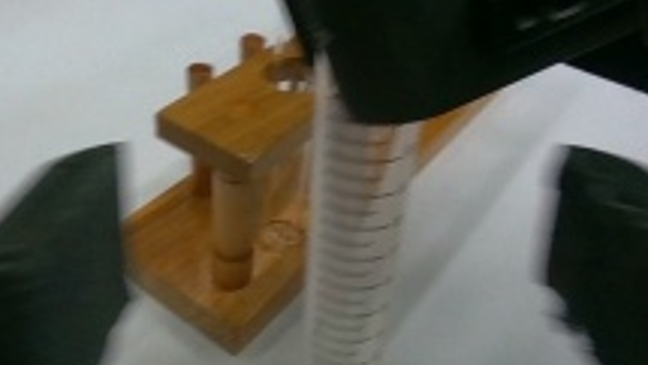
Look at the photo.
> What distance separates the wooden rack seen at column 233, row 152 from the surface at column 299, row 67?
around 0.047 m
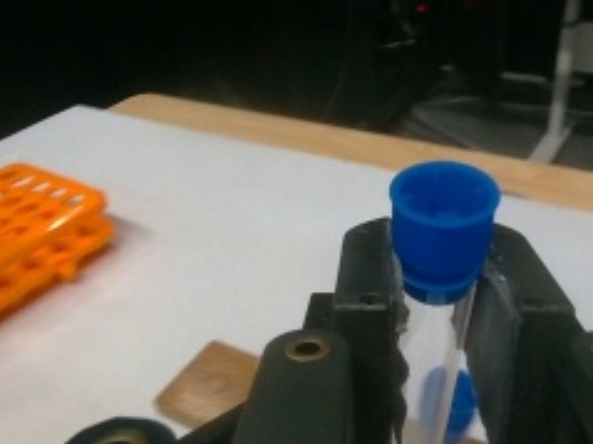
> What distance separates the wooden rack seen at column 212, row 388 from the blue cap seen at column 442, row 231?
around 0.168 m
